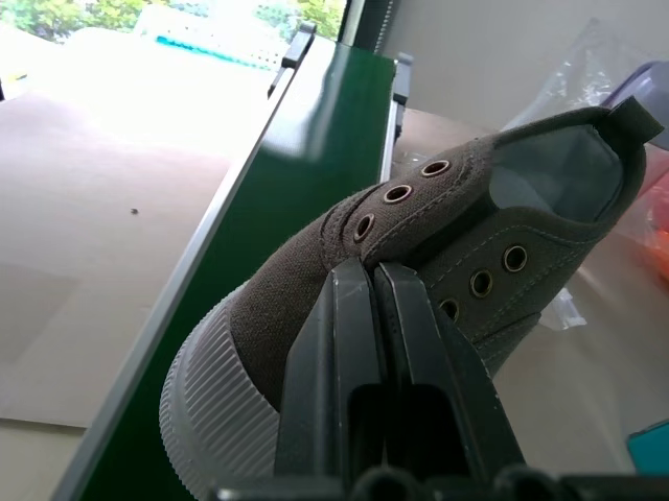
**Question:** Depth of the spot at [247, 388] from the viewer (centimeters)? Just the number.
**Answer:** 10.5

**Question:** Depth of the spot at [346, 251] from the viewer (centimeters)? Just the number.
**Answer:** 10.8

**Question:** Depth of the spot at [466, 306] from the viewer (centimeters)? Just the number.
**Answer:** 11.0

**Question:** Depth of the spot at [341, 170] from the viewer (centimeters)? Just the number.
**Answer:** 26.0

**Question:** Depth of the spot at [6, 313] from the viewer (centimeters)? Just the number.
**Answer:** 21.6

